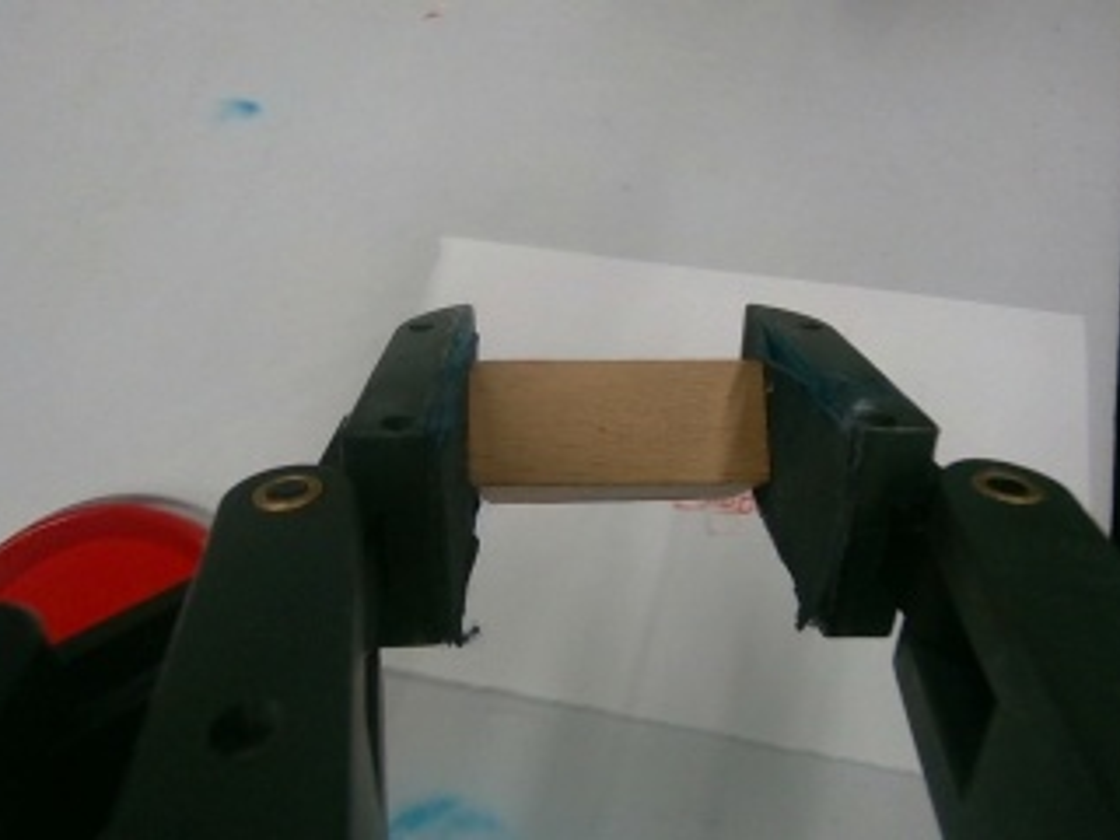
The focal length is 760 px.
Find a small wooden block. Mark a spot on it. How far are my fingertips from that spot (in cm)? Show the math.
Where the fingertips would meet: at (604, 387), depth ≈ 10.8 cm
Small wooden block: at (589, 428), depth ≈ 9.8 cm
Ahead = object depth - fingertip depth = 9.8 - 10.8 = -1.0 cm
Right of the fingertips ≈ -0.2 cm
Down from the fingertips ≈ 0.6 cm
Straight-line distance = √(ahead² + right² + down²) = √((-1.0)² + (-0.2)² + 0.6²) = 1.2 cm
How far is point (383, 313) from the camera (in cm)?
18.5
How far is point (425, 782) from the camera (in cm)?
14.8
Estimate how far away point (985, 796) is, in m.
0.063
